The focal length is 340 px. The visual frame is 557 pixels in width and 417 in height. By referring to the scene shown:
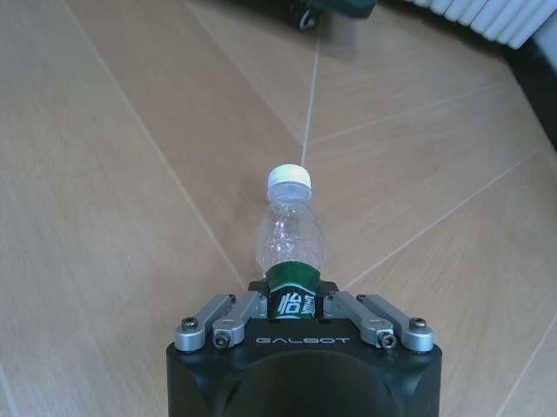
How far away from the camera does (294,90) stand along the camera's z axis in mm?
426

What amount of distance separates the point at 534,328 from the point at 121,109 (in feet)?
1.56

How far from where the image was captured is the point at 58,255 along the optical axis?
0.778 ft

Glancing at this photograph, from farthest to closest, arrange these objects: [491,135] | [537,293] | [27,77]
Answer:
[491,135]
[537,293]
[27,77]

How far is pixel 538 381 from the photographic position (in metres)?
0.32

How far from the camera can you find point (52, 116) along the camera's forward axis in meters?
0.29

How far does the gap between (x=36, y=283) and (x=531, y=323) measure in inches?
17.96

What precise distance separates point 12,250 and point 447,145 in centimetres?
51.5

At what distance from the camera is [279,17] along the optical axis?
50.3 centimetres

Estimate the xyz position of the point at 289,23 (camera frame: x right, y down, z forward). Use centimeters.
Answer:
(2.6, -27.9, 50.4)

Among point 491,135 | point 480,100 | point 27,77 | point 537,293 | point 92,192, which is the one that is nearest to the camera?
point 92,192

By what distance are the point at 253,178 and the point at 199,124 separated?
80mm

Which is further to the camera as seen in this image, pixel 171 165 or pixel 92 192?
pixel 171 165

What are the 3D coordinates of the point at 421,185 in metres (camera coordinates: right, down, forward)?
(0.183, -0.031, 0.415)

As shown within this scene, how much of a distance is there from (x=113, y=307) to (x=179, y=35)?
0.33 meters

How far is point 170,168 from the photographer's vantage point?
1.003ft

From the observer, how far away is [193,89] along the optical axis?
368mm

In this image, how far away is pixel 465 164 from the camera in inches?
18.73

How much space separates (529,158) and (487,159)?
0.391 feet

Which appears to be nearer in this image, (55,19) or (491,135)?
(55,19)

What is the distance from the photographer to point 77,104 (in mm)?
308

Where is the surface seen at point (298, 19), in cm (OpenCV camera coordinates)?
(3.8, -28.1, 49.4)
